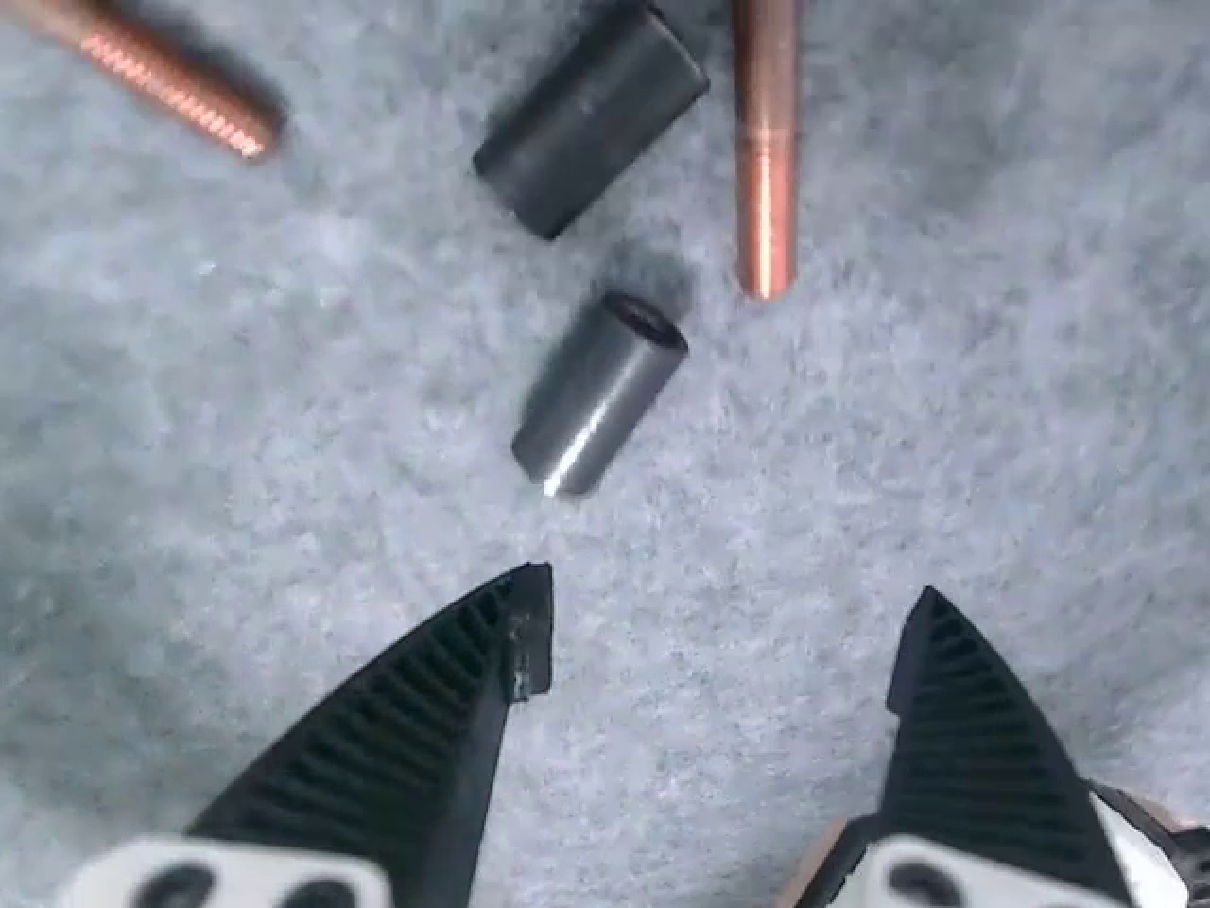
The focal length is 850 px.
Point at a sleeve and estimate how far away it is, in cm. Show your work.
Location: (602, 392)
Endpoints: (530, 478), (652, 306)
Apparent size = √((652 - 530)² + (478 - 306)²) = 211 px
Actual size ≈ 3.8 cm
Depth = focal length · actual size / apparent size = 850 · 3.8 / 211 = 15.3 cm
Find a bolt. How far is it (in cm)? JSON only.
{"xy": [766, 142], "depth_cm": 13.2}
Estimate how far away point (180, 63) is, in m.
0.123
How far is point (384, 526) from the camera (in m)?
0.175
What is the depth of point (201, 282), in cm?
14.6
